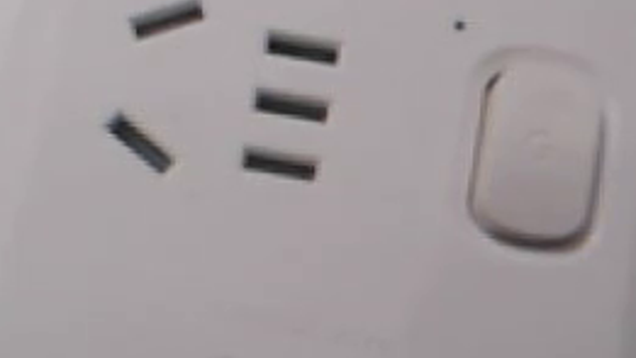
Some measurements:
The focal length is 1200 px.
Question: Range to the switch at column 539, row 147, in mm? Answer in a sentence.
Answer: From the viewpoint of this photo, the switch at column 539, row 147 is 116 millimeters away.

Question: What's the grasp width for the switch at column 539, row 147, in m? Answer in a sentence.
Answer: To fit around the switch at column 539, row 147, the fingers should spread 0.012 meters.

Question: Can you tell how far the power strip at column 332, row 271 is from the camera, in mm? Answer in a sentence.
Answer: The power strip at column 332, row 271 appears at a camera distance of 112 millimeters.

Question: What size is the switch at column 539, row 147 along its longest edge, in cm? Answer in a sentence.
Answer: The longest side of the switch at column 539, row 147 is approximately 1.9 centimeters.

